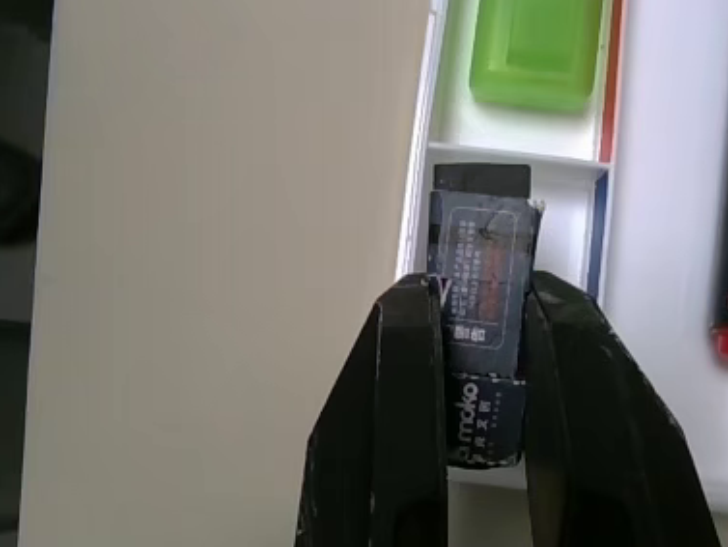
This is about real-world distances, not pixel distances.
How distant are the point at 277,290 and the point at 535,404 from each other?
0.230ft

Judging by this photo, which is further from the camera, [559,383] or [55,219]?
[55,219]

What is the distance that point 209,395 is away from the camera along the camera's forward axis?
0.512 ft

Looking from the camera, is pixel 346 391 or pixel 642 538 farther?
pixel 346 391

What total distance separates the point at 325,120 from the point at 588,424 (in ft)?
0.317

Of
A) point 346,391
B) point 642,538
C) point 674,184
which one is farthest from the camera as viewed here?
point 674,184

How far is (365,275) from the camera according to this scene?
15.7cm

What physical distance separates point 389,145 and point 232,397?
0.199 ft

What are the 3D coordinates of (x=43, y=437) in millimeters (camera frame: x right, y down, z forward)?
(-65, 33, 158)

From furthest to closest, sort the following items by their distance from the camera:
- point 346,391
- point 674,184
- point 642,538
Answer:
point 674,184, point 346,391, point 642,538

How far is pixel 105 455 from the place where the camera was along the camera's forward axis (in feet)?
0.513

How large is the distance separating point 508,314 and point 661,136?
6.3 cm

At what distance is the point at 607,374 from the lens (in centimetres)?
9.3

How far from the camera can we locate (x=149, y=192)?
0.533 feet

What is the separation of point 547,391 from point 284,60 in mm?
99

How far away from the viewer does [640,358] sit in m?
0.145

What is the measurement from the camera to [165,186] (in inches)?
6.40

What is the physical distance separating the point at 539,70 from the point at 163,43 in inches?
3.18

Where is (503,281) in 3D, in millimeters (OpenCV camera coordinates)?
(21, 1, 112)

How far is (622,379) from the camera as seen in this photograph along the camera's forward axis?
9.1 cm

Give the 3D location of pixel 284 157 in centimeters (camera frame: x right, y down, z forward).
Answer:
(-1.7, -2.4, 16.1)

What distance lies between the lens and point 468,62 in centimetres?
15.6
